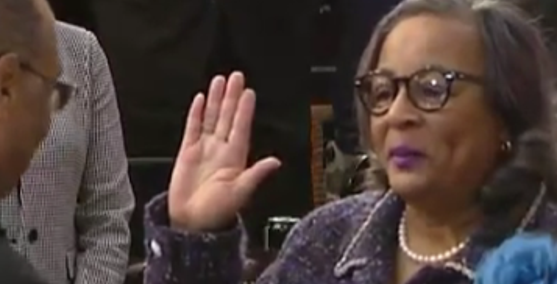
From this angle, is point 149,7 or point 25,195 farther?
point 149,7

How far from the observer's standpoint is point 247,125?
645 cm

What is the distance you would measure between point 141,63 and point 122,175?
3.24 metres

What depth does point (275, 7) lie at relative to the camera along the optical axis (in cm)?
1187

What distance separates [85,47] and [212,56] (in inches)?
132

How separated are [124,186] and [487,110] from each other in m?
2.08

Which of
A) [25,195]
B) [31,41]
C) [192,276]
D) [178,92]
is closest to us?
[31,41]

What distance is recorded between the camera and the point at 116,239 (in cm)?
848

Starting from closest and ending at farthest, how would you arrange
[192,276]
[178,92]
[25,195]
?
[192,276] < [25,195] < [178,92]

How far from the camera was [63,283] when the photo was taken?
838 centimetres

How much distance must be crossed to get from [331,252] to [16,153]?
1.36 meters

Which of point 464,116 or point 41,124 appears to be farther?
point 464,116

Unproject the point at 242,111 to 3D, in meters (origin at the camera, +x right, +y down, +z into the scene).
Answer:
(-0.05, -0.04, 6.45)

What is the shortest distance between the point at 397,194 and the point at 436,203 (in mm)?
110

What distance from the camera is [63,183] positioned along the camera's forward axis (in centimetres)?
833

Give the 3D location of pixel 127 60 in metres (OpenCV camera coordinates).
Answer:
(-0.37, -0.20, 11.80)

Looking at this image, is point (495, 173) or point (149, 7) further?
point (149, 7)

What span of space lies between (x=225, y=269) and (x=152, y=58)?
17.4 ft

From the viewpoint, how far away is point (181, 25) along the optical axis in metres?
11.7

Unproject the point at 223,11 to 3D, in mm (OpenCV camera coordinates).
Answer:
(-135, -322, 11765)

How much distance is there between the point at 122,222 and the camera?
27.9ft

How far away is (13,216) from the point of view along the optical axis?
8258 millimetres

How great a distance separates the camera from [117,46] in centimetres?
1185
